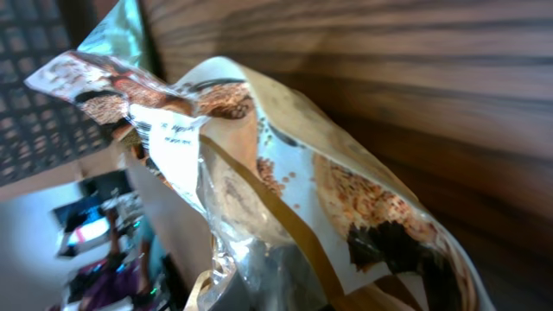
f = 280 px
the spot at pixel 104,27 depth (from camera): 0.19 meters
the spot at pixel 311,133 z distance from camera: 0.06 meters
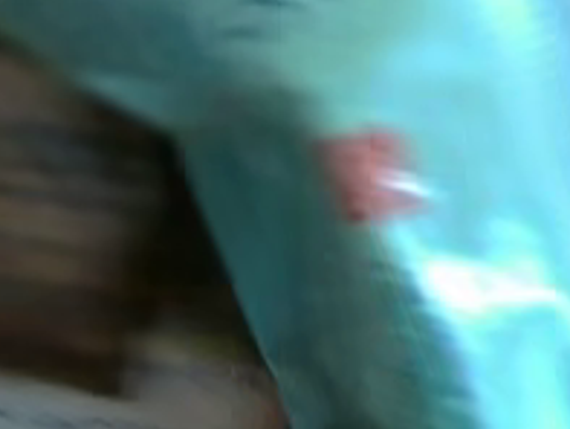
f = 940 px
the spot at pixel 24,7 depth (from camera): 0.09 meters
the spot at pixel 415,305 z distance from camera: 0.09 meters
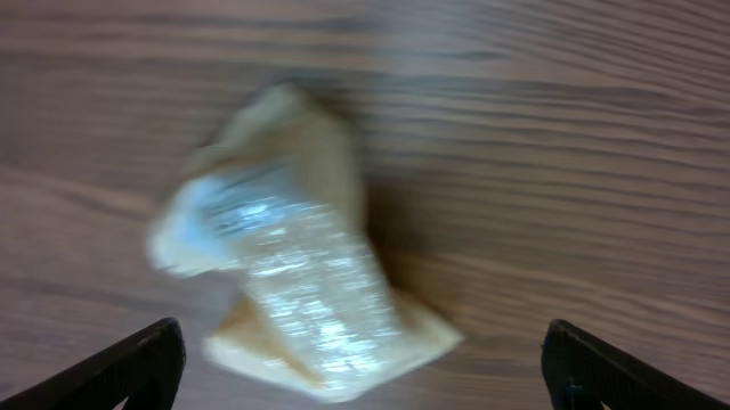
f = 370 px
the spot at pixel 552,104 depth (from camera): 0.21 meters
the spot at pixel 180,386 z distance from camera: 0.26 meters
